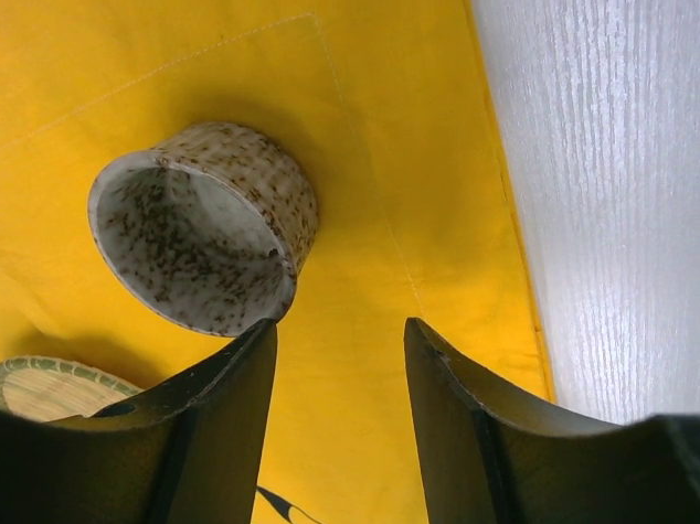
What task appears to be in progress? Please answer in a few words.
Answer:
Possibly picking up an object.
Report the depth value at pixel (537, 264). (Unit: cm) Round it. Leave out the unit.
Answer:
16
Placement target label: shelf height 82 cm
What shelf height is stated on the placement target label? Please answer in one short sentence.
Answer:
The stated shelf height is 82 cm.
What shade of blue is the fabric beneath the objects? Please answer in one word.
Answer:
Yellow.
Could you figure out which of pixel (230, 185) and pixel (82, 301) is farther away?
Answer:
pixel (82, 301)
What's the z-distance of the cup located at (207, 230) from the camera? (Unit: cm) Round it. Leave out the unit.
Answer:
18
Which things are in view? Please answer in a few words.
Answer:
Speckled cup, yellow cloth, green-rimmed round object, pale surface, black gripper.
